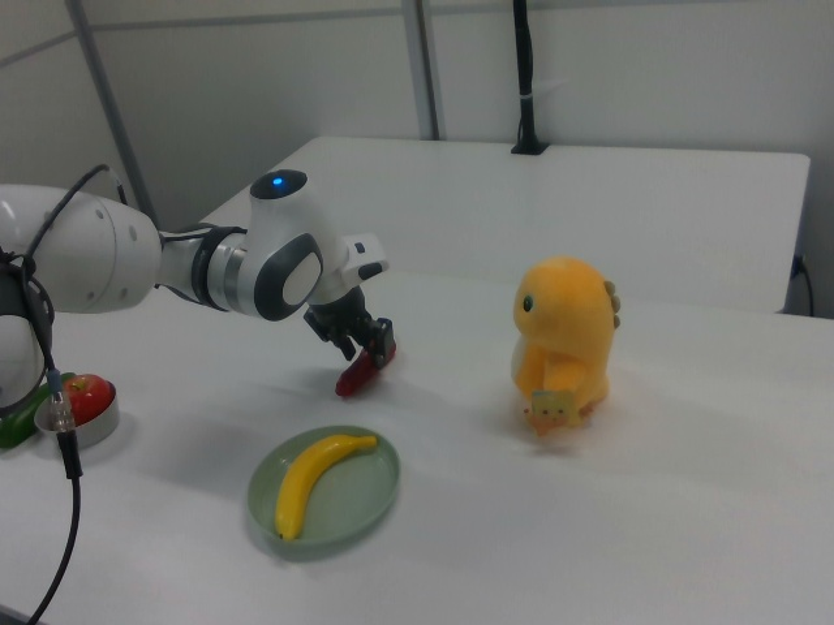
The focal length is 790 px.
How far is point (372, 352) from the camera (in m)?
1.14
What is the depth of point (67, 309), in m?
0.70
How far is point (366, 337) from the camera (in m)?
1.13
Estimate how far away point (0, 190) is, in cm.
63.8
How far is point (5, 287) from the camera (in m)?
0.58
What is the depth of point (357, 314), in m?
1.08
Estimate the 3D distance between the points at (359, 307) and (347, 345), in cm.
12.8
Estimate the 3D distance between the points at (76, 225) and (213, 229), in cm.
30.6
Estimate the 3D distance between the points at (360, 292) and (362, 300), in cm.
1.2
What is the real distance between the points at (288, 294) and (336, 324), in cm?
16.8
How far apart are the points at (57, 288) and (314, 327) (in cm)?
52.2
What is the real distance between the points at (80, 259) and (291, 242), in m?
0.29
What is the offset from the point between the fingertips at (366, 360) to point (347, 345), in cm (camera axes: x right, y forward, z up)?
-2.9, -0.4, 2.2
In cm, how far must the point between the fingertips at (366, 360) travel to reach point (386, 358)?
4.0
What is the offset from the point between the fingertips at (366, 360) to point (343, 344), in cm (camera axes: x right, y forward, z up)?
-3.4, -1.4, 2.4
